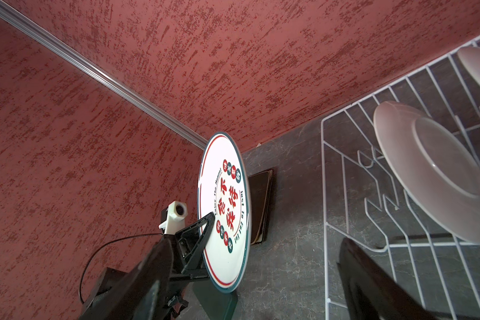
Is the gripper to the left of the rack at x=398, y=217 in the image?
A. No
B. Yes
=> B
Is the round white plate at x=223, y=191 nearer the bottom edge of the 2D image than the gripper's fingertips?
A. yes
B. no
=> B
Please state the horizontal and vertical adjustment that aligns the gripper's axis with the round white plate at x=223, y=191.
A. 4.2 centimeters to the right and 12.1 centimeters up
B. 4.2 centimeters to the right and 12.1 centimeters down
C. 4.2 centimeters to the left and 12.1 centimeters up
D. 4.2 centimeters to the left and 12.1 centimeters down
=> D
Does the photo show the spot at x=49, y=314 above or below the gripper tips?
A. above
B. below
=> B
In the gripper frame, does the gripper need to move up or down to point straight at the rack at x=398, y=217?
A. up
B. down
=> B
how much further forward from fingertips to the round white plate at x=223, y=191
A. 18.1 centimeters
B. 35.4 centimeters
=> A
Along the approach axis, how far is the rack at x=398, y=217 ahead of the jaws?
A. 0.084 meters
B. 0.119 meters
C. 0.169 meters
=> C
